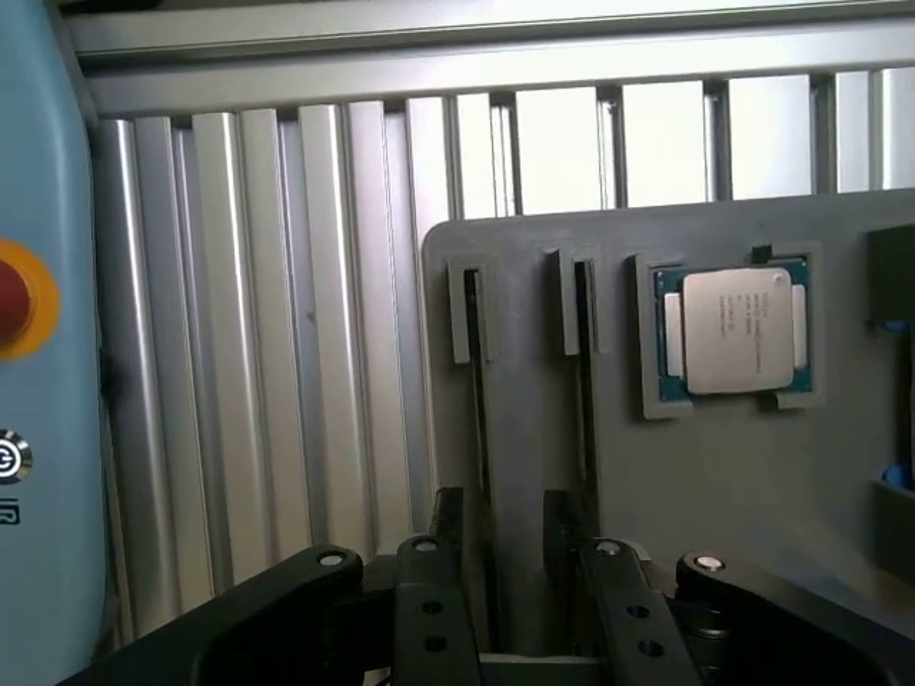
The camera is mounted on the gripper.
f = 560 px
width across the processor chip	0.038 metres
the processor chip depth (from camera)	0.192 metres
